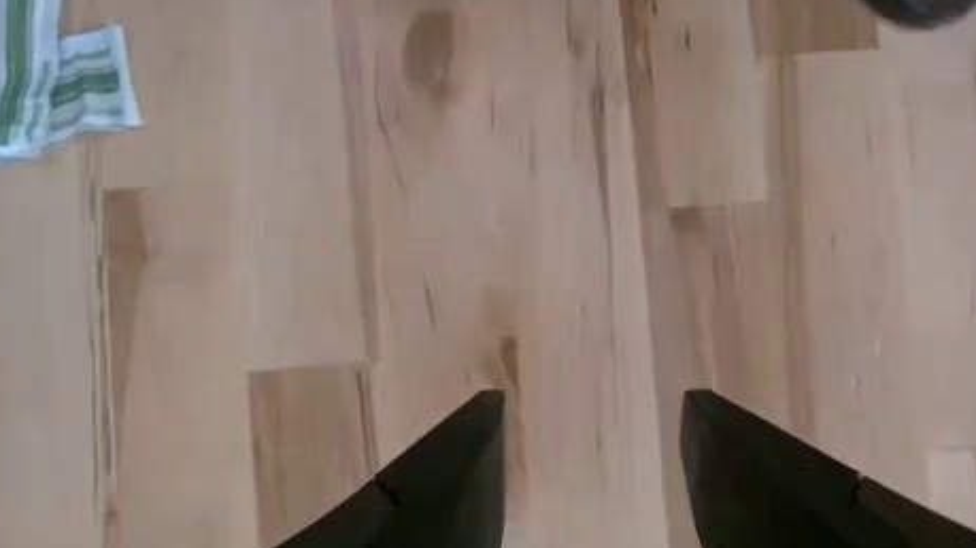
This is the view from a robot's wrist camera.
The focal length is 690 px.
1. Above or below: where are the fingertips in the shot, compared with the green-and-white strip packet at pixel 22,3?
below
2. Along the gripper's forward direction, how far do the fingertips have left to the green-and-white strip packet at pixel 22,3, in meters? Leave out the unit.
0.152
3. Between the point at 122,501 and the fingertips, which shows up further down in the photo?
the point at 122,501
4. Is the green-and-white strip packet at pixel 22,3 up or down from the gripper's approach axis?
up
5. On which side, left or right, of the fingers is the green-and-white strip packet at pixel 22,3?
left
